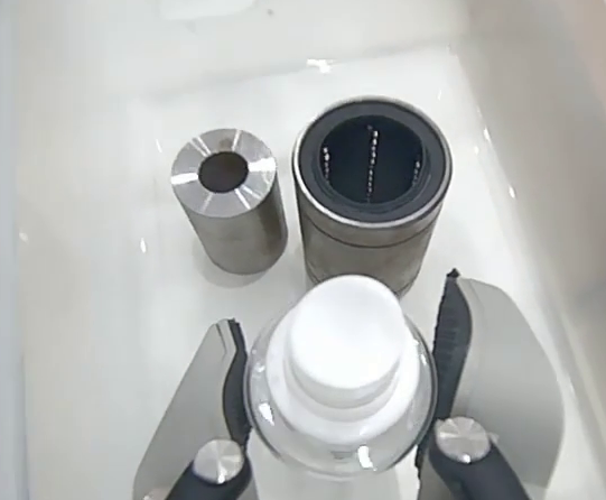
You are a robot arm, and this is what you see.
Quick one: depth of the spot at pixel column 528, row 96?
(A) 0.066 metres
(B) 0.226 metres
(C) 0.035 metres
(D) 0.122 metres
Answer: B
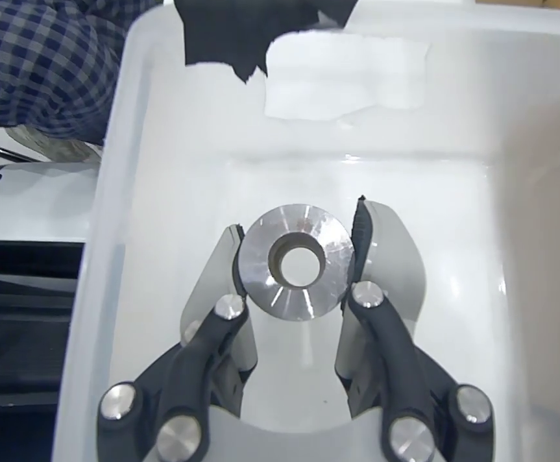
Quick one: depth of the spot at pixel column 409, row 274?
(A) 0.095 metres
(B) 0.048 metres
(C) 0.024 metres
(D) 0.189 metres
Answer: A
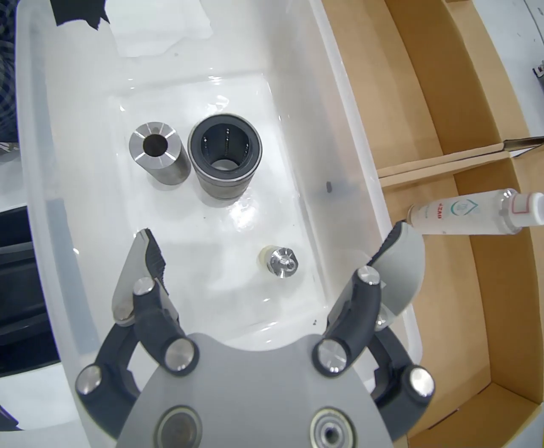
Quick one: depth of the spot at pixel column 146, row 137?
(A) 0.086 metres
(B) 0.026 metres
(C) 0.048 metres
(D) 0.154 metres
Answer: D
